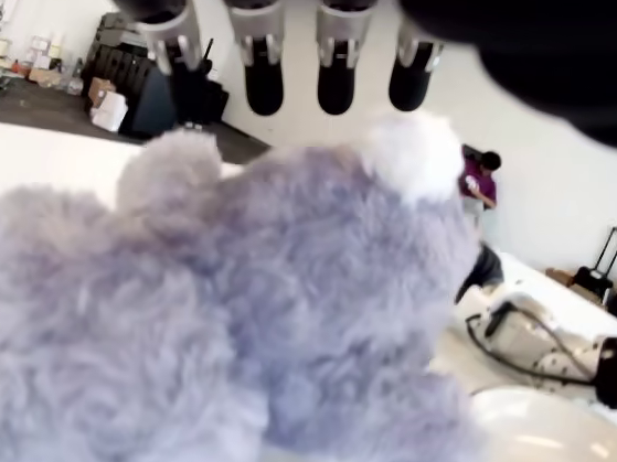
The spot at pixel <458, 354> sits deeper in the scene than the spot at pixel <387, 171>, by 0.198 m.
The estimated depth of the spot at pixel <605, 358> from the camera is 0.256 m.
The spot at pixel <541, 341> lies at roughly 0.305 m from the camera.
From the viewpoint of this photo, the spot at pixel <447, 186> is 0.146 m away.
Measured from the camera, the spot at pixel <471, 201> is 3.859 m away.
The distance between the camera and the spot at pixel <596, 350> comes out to 0.270 m.
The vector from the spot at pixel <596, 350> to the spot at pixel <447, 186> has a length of 0.227 m.
